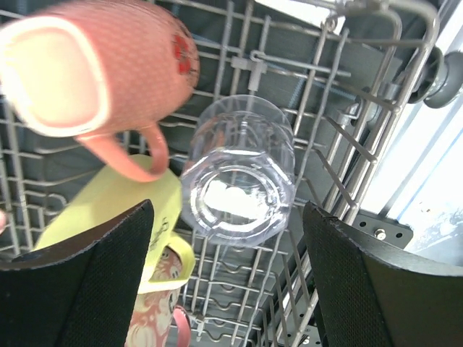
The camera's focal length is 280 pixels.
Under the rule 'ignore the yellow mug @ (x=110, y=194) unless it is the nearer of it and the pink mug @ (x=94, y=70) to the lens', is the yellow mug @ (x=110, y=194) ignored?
yes
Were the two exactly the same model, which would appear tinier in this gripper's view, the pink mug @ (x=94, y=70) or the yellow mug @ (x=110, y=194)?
the yellow mug
